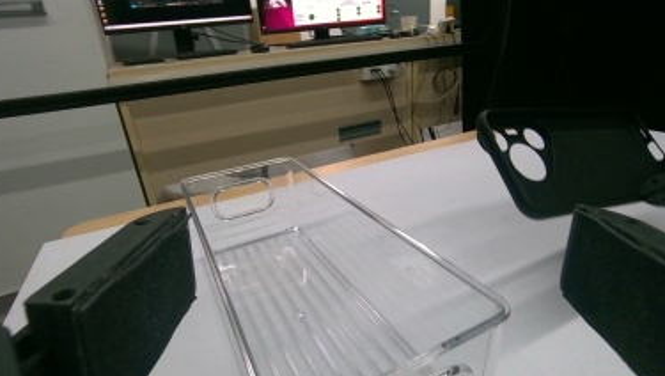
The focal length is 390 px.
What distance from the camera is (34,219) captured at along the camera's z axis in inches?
49.29

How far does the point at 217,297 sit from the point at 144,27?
1627 millimetres

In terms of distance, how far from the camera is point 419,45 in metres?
1.677

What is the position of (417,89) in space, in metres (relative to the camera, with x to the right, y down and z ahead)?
(0.384, -0.443, 1.738)

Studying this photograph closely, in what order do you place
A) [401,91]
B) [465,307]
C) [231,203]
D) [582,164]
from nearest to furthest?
1. [465,307]
2. [582,164]
3. [231,203]
4. [401,91]

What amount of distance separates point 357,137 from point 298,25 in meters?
0.590

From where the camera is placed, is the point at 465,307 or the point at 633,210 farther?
the point at 633,210

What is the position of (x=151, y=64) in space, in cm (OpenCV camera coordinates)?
(-62.2, -42.4, 133.2)

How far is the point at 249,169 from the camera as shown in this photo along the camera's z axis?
334 mm

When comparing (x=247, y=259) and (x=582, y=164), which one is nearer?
(x=582, y=164)

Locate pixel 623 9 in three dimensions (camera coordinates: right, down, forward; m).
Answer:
(0.893, -0.547, 1.174)

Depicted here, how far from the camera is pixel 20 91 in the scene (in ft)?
3.743

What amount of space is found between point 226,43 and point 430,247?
1947mm

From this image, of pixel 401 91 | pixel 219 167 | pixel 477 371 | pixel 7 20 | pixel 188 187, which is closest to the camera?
pixel 477 371

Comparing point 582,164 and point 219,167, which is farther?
point 219,167

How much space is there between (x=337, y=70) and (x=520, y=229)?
98.7 cm

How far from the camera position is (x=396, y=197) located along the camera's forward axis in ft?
1.424

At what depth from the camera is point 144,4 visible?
155.2cm

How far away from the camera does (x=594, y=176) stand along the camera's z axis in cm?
25.8

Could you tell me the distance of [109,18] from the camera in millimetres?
1517

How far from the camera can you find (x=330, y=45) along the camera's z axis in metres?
1.666

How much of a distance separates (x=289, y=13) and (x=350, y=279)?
1708mm

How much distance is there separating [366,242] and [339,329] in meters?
0.059
